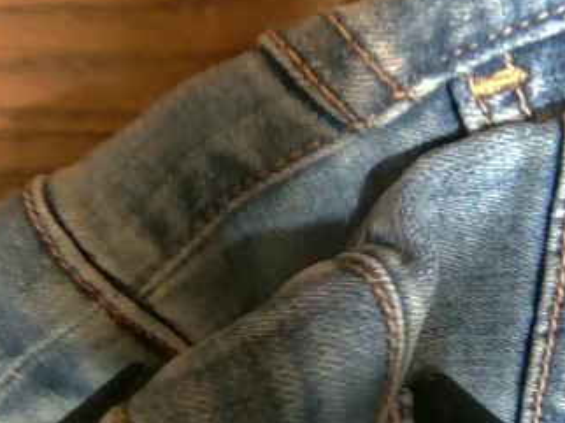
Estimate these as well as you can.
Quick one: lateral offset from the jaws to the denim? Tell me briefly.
Something like 3.5 centimetres right.

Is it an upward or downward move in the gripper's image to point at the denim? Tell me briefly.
Nudge it up.

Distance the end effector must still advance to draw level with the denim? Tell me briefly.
1.2 centimetres more.

